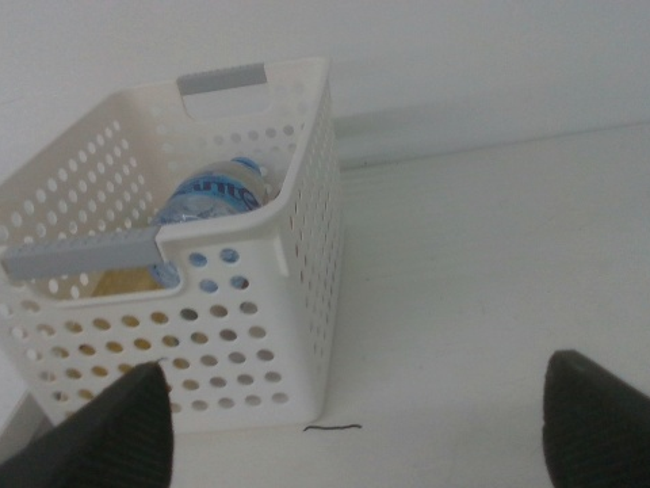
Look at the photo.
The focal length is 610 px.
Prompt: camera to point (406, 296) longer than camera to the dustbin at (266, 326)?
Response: yes

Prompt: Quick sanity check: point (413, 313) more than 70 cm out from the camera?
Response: no

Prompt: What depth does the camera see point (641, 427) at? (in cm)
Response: approx. 8.5 cm

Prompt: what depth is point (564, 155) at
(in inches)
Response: approx. 22.5 in

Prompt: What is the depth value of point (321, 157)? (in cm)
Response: approx. 36.6 cm

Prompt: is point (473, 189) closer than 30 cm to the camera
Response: no

